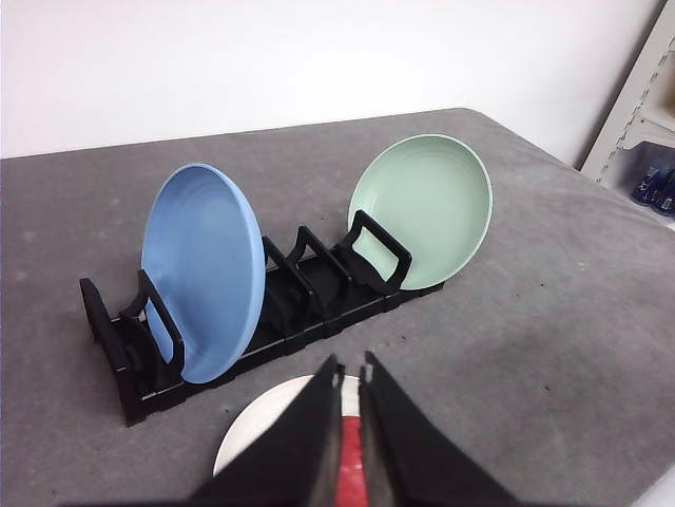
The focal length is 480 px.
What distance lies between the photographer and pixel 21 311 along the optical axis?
1.658ft

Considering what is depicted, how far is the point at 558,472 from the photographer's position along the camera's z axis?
465mm

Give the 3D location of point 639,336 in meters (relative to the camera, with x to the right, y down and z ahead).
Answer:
(0.383, 0.111, 0.640)

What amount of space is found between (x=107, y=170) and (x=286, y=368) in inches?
17.46

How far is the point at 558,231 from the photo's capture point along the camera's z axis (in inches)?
31.91

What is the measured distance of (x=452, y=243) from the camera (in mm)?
582

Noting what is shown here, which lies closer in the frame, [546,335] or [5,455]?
[5,455]

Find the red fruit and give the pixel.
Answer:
(350, 469)

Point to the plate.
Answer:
[258, 424]

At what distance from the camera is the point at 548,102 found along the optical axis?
1392 mm

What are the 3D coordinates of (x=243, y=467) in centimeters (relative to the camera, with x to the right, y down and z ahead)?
(-1.7, 3.3, 7.5)

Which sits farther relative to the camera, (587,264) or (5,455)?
(587,264)

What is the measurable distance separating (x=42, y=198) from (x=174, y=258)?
287 millimetres

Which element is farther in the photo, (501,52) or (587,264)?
(501,52)

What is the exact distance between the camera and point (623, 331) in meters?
0.642

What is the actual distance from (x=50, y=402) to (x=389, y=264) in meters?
0.382

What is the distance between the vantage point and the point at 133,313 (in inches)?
18.97

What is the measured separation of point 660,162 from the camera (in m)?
1.666

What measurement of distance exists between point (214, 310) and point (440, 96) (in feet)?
2.863
